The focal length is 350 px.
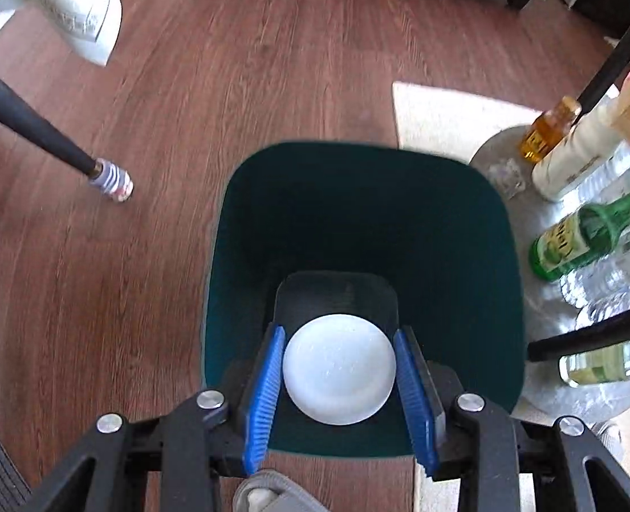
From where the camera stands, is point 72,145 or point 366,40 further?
point 366,40

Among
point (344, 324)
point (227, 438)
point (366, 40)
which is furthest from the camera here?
point (366, 40)

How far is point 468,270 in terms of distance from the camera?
1.019ft

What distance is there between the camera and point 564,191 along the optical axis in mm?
397

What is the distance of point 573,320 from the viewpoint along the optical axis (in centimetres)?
37.3

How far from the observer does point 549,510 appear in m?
0.05

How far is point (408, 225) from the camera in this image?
1.211 feet

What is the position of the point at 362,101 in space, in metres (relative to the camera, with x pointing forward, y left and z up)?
(0.638, -0.091, 0.303)

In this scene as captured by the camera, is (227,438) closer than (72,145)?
Yes

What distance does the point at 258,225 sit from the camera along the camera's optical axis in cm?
33.0

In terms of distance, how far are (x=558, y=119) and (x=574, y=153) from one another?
63 mm

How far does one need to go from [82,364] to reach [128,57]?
2.310ft

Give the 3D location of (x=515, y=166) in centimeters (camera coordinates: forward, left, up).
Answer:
(44.2, -29.3, 13.1)

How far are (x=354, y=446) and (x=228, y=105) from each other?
2.042 ft

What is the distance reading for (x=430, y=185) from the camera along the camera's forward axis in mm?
294

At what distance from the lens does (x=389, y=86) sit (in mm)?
656

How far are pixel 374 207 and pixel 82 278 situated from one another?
1.611 ft

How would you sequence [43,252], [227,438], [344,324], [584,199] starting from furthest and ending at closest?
[43,252]
[584,199]
[344,324]
[227,438]

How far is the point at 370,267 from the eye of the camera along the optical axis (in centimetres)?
49.2

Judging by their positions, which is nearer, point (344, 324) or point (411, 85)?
point (344, 324)

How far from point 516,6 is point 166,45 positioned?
1143mm

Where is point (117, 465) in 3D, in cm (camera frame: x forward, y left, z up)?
(5.6, 4.3, -4.4)

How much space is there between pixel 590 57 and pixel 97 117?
60.81 inches
